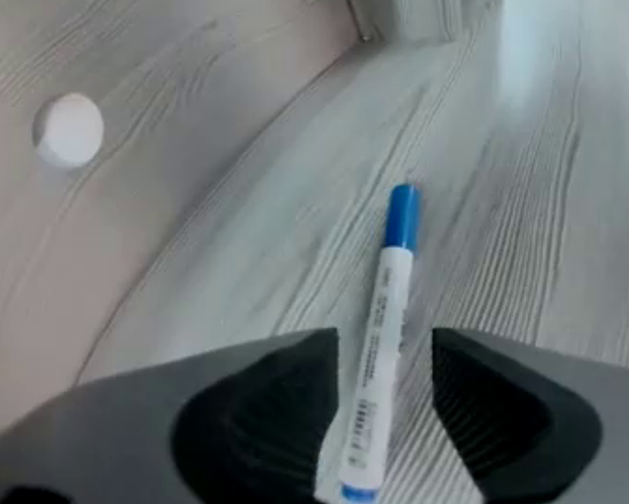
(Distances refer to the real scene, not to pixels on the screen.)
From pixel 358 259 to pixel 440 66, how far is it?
0.18 meters

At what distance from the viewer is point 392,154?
0.16m

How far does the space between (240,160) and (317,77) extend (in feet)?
0.39

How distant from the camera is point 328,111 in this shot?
0.693 feet

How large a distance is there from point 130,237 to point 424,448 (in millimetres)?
214

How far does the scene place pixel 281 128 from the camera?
0.738 feet

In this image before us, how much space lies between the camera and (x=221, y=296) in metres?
0.17

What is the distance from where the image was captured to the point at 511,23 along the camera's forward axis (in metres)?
0.17

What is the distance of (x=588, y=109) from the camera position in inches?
4.27

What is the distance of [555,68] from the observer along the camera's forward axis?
13.2 centimetres

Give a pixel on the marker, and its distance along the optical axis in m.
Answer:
(384, 281), 0.124 m

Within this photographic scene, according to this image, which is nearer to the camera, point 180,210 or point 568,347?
point 568,347

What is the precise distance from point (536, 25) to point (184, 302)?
0.38m

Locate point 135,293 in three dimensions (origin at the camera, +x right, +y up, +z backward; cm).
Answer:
(-13.2, -3.3, -20.6)

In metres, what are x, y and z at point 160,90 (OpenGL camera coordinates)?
(-0.109, 0.101, -0.168)

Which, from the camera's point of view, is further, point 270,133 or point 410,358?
point 270,133

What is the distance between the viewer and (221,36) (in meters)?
0.17

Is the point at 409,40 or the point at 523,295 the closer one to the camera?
the point at 523,295
